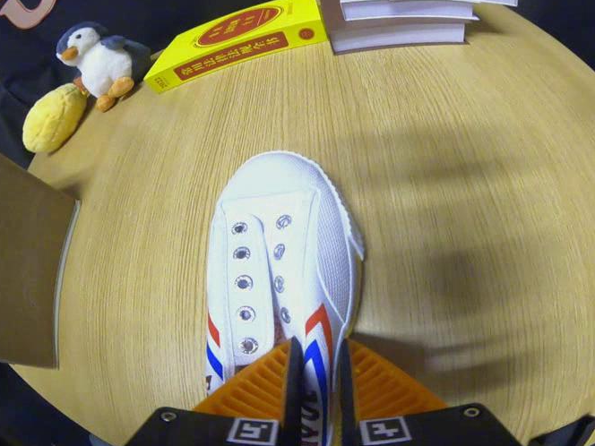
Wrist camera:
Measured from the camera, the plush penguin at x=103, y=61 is 35 cm away.
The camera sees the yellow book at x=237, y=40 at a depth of 31 cm.
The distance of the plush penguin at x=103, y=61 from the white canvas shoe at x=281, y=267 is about 53 cm.
